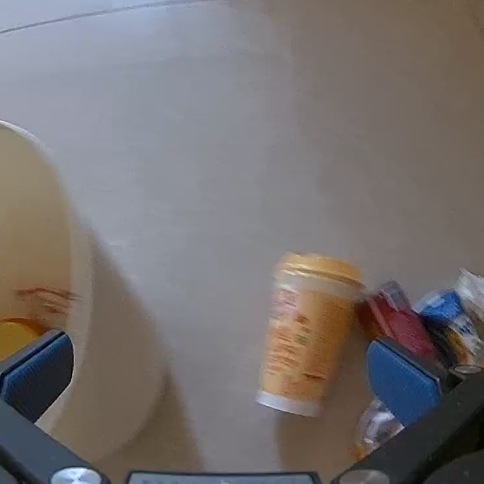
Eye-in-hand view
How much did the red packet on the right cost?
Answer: Can't tell from the photo
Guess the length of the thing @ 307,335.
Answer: 5.5 in
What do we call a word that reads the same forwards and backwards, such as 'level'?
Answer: A word that reads the same in both directions is called a palindrome.
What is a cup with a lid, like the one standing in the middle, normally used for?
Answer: It is normally used for holding a drink without spilling it.
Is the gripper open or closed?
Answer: Open
